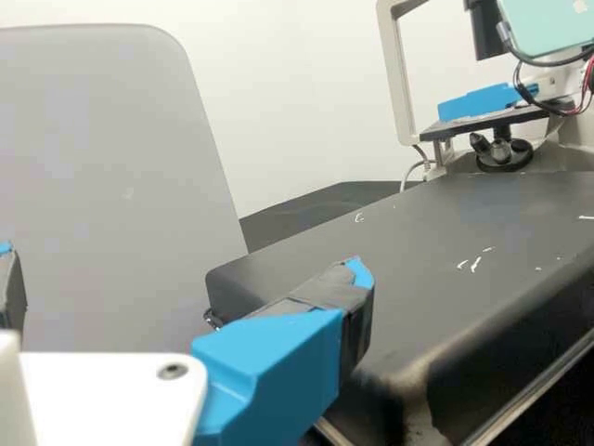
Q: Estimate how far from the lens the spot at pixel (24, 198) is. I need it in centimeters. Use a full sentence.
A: In camera coordinates, the spot at pixel (24, 198) has a depth of 33 centimeters.
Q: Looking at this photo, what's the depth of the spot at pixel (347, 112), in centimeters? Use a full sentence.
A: From the viewpoint of this photo, the spot at pixel (347, 112) is 126 centimeters away.
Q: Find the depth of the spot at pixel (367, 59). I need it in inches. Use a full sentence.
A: Looking through the camera, the spot at pixel (367, 59) is about 45 inches away.
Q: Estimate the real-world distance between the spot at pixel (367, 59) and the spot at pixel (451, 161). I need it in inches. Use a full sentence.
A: In the real scene, the spot at pixel (367, 59) and the spot at pixel (451, 161) are separated by 25 inches, point to point.
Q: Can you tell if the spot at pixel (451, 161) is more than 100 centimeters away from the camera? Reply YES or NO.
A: NO
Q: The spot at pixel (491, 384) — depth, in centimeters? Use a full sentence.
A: Seen from the camera, the spot at pixel (491, 384) lies at a depth of 19 centimeters.
